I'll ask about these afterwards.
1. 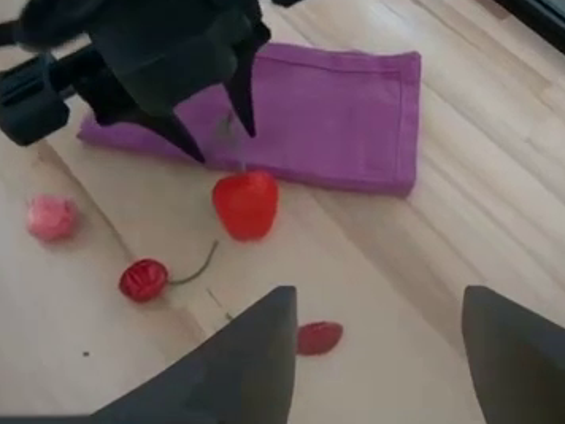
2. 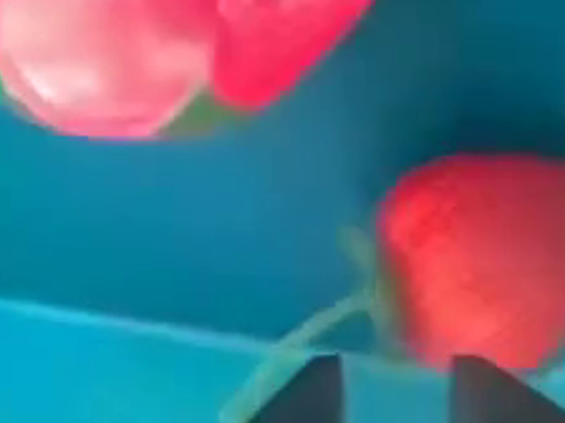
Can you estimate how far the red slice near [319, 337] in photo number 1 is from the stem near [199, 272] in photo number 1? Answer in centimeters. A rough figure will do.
8
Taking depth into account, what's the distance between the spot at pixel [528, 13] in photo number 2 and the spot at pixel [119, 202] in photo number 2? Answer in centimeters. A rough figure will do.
9
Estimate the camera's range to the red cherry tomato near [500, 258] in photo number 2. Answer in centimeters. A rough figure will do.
13
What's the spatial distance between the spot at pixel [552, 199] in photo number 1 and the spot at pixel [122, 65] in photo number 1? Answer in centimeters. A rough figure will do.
30
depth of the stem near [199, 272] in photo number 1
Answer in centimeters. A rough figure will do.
32
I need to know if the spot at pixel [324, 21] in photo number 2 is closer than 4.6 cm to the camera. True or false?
False.
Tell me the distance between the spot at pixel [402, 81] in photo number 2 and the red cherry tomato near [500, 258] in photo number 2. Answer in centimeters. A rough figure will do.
4
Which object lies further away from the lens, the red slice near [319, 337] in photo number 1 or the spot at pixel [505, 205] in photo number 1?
spot at pixel [505, 205] in photo number 1
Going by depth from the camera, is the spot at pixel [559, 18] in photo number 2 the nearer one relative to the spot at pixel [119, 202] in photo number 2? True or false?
True.
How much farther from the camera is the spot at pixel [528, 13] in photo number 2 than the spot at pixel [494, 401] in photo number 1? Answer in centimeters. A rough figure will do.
5
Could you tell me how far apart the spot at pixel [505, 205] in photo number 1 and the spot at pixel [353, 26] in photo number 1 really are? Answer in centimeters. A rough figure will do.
20
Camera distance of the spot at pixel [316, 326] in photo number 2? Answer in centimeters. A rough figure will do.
18
